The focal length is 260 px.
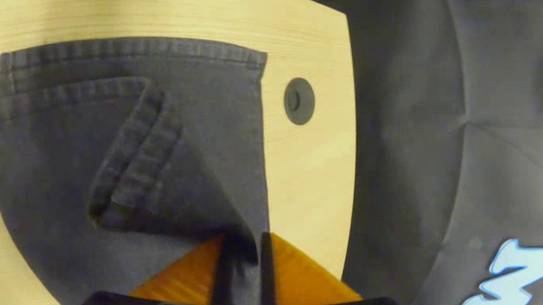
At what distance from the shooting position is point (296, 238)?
0.371 m

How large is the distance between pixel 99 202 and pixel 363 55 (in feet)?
2.165

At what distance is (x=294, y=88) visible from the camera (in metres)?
0.316

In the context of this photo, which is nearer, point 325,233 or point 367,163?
point 325,233

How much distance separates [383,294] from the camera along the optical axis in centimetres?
58.0

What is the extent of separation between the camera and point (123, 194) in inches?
6.79

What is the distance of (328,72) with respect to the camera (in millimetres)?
373

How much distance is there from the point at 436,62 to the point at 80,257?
71.4cm

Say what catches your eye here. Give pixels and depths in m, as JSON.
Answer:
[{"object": "dark jeans", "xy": [56, 174], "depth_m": 0.138}]

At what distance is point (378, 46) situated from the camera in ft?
1.830

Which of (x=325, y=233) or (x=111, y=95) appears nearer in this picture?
(x=111, y=95)

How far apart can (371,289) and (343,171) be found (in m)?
0.489

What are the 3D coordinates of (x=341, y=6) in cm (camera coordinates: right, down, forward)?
(21.6, -47.1, 60.0)

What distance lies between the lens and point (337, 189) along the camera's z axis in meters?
0.439

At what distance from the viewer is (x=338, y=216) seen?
0.461m

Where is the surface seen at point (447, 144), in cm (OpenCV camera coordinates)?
(39.9, -0.7, 47.1)

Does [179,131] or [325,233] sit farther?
[325,233]

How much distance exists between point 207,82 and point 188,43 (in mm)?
46
